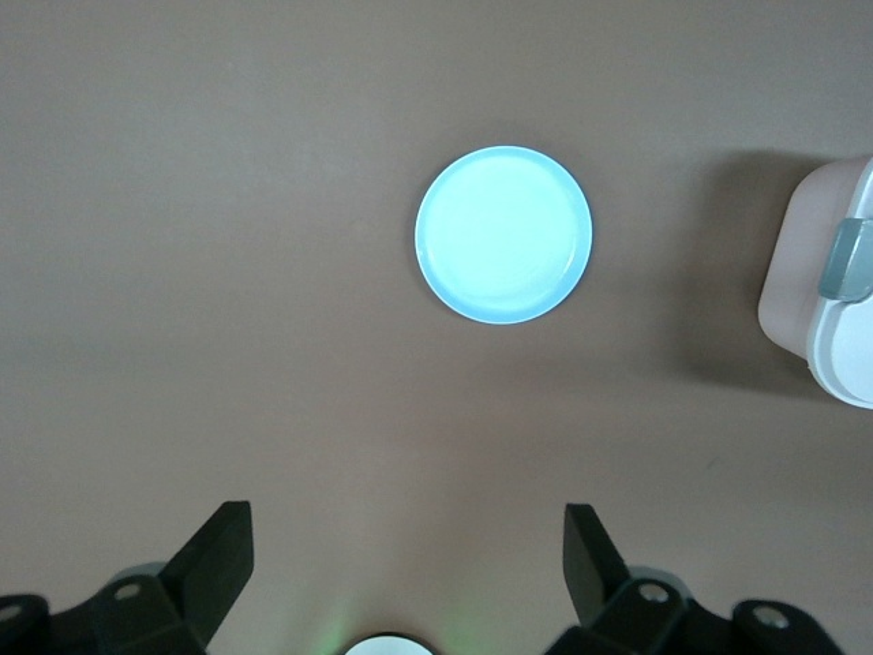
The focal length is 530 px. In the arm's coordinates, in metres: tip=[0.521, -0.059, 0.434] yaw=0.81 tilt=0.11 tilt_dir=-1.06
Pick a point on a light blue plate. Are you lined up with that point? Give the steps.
Light blue plate: pixel (505, 217)
Spot straight below the gripper: (444, 313)
Gap right in the image ≈ 0.067 m
Gap up in the image ≈ 0.104 m
Image right, in the arm's axes = (cos(yaw), sin(yaw)) = (cos(0.81), sin(0.81)) = (0.689, 0.724)
Image up, in the arm's axes = (-sin(yaw), cos(yaw)) = (-0.724, 0.689)
Move = gap right × image right + gap up × image up = 0.067 × (0.689, 0.724) + 0.104 × (-0.724, 0.689) = (-0.029, 0.120) m
Goal = tip + move = (0.521, -0.059) + (-0.029, 0.120) = (0.492, 0.061) m
Length of the move = √((-0.029)² + 0.120²) = 0.123 m
Lined up (within 0.02 m)? 0.123 ≥ 0.02, so no
